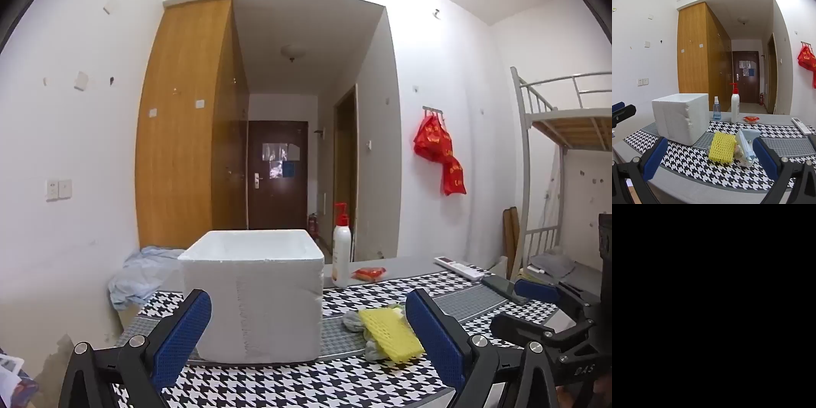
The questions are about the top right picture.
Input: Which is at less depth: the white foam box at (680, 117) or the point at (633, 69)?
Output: The white foam box at (680, 117)
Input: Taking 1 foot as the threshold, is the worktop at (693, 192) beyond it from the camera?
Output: No
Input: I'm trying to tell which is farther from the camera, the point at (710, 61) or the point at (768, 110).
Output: The point at (768, 110)
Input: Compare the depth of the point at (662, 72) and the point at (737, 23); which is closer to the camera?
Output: The point at (662, 72)
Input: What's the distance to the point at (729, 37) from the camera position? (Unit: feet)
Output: 10.8 feet
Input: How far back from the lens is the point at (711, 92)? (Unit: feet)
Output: 5.7 feet
